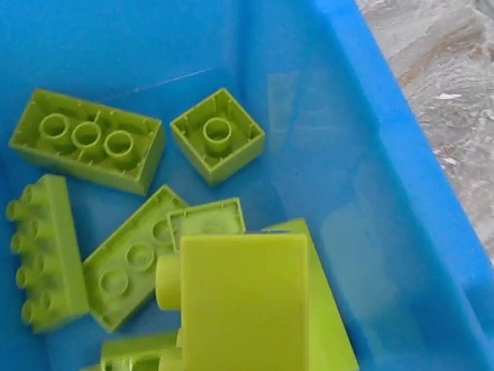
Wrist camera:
A grasp on the green brick at pixel (110, 146) requires a jaw opening of about 1.4 inches.
The span of the green brick at pixel (110, 146) along its longest direction is 2.6 inches.
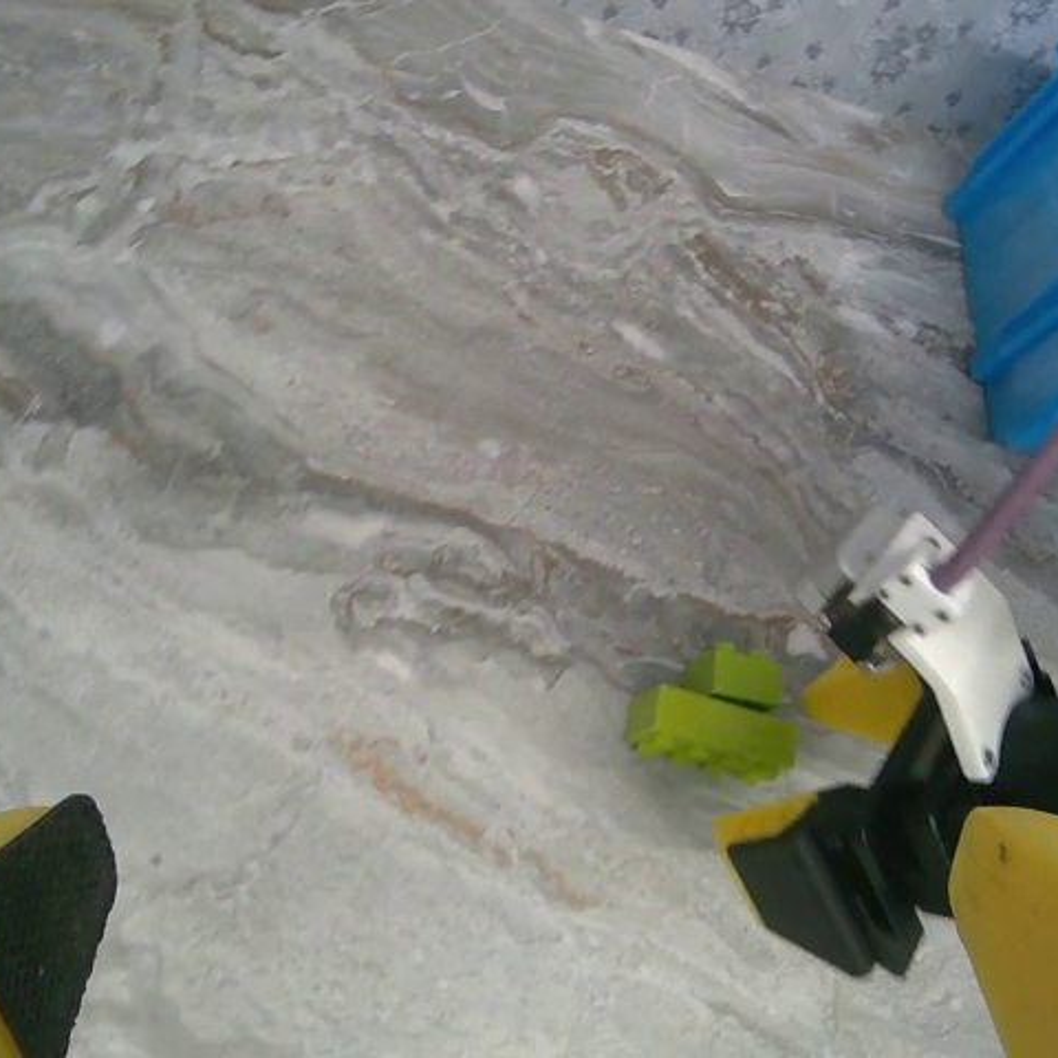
The span of the green lego at pixel (679, 726) along its longest direction is 2.8 inches.
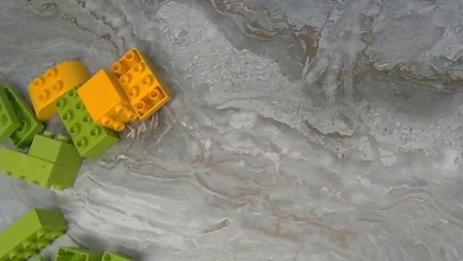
The span of the orange brick at pixel (101, 95) along its longest direction is 2.0 inches.
